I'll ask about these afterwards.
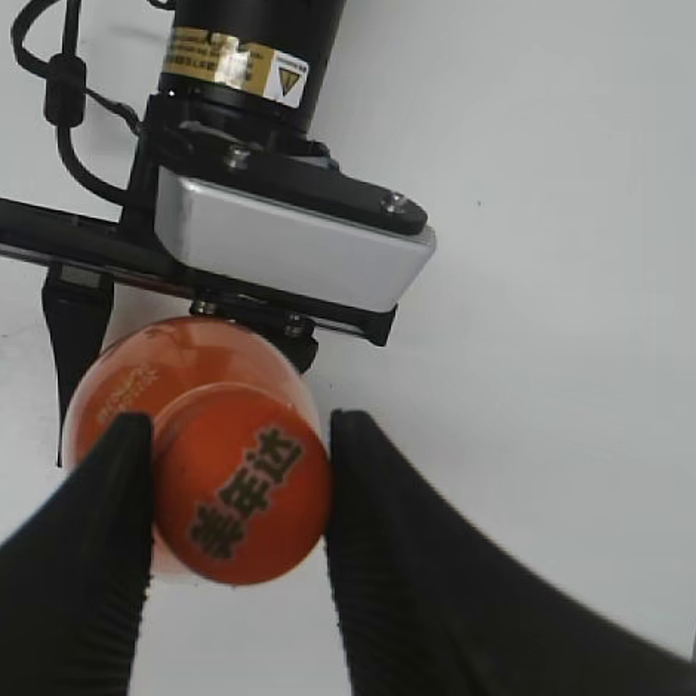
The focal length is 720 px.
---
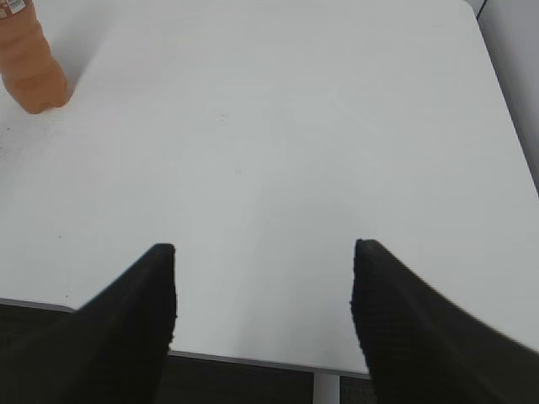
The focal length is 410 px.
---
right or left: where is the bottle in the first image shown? left
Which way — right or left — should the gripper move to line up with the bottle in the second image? left
